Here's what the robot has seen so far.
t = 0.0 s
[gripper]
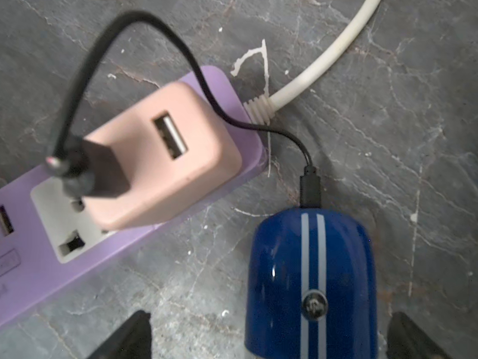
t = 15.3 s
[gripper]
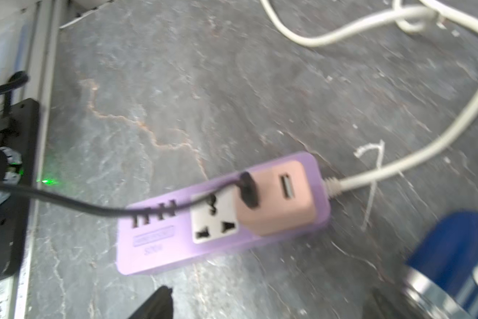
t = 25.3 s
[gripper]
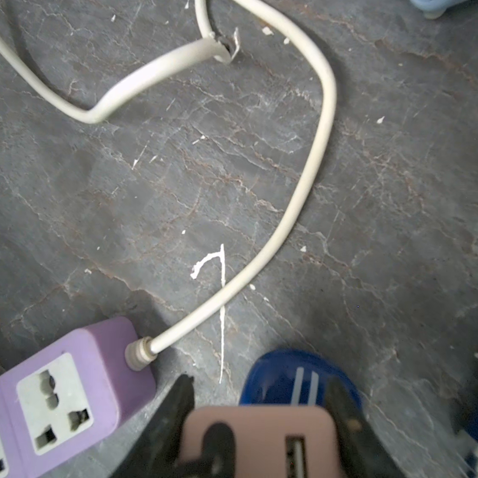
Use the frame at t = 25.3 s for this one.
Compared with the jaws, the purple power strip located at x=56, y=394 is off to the left.
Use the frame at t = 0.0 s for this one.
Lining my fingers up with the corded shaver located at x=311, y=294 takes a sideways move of 0.014 m right.
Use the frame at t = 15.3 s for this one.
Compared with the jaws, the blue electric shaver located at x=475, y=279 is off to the right.
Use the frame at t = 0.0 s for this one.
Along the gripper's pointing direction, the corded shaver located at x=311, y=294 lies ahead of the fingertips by 0.017 m.
